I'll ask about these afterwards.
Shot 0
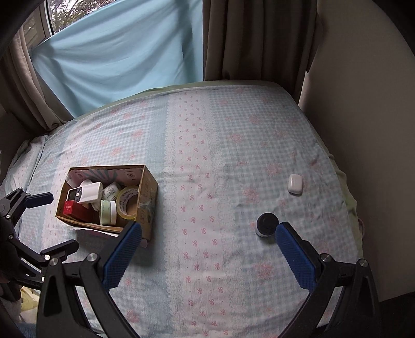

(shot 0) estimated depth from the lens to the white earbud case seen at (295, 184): 40 cm.
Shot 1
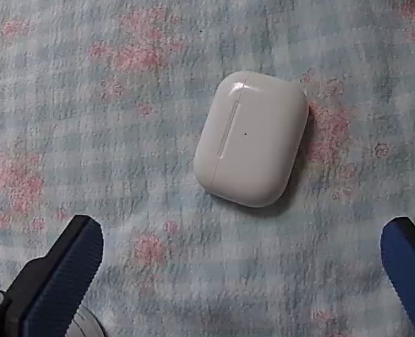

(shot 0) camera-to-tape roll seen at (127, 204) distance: 42 cm.
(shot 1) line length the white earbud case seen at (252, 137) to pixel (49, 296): 11 cm.
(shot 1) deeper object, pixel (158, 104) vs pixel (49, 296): Pixel (158, 104).
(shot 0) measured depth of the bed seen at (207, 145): 50 cm.
